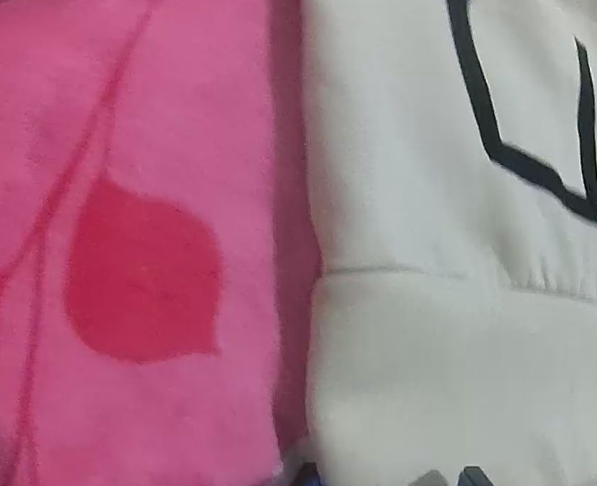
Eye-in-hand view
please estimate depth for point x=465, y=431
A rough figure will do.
149 millimeters

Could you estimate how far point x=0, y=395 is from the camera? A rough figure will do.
113 millimeters

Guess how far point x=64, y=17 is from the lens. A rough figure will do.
142 millimeters

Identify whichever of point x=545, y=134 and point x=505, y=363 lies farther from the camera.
Point x=545, y=134

